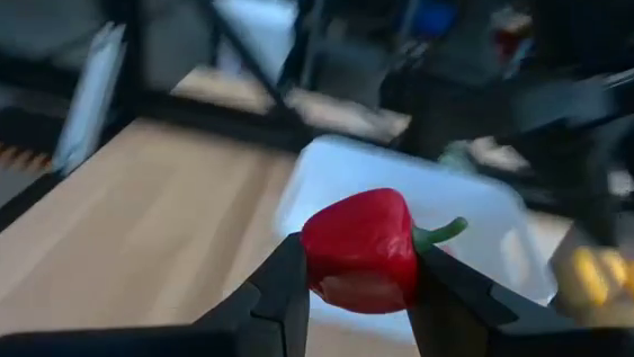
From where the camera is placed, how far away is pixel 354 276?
0.290 feet

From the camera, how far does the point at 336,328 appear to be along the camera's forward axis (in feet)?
0.901

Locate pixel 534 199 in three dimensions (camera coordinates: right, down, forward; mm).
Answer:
(276, 27, 457)

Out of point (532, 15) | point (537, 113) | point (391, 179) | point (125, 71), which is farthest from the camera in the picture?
point (125, 71)

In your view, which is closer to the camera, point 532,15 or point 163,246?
point 532,15

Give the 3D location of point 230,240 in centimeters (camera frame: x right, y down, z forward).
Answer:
(-7.7, 5.5, 32.4)

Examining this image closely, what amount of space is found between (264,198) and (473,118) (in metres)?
0.255

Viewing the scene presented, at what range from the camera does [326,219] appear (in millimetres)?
99

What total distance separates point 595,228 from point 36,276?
356 millimetres

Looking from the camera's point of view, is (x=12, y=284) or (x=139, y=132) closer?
(x=12, y=284)

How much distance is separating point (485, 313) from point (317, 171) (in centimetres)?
28.0

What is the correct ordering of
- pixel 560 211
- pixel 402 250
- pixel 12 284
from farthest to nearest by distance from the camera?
pixel 560 211 > pixel 12 284 > pixel 402 250

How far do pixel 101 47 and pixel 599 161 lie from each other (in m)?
0.426

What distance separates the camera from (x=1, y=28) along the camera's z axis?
18.59 inches

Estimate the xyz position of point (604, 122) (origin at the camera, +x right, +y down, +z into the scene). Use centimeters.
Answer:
(12.6, -2.5, 15.7)

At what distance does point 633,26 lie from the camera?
16.0 cm

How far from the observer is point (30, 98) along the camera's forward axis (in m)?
0.433

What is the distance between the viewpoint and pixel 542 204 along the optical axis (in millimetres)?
455

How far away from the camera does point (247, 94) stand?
0.533m

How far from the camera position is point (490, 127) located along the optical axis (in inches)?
5.98

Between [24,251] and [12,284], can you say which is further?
[24,251]

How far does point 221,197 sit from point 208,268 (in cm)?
8.9

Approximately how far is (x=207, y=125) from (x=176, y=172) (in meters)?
0.089
